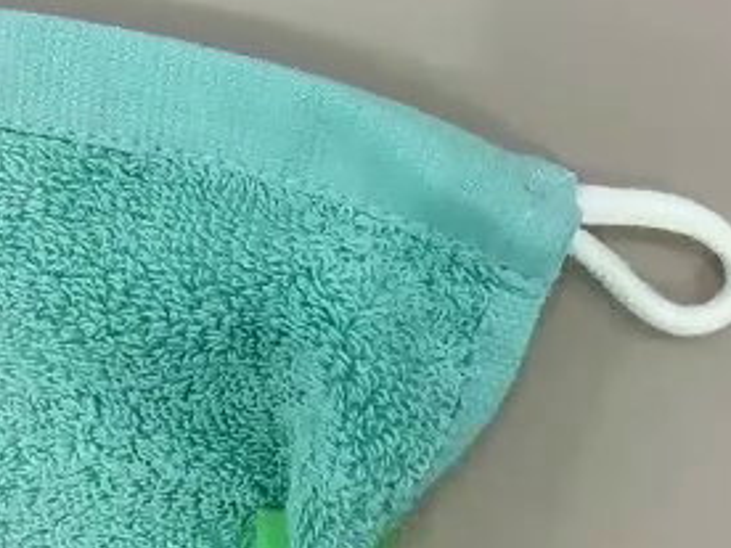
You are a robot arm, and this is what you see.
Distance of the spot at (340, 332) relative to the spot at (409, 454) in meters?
0.019
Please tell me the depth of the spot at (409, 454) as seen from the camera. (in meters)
0.127
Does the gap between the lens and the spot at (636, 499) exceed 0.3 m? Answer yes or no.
no
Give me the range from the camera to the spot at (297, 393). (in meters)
0.129
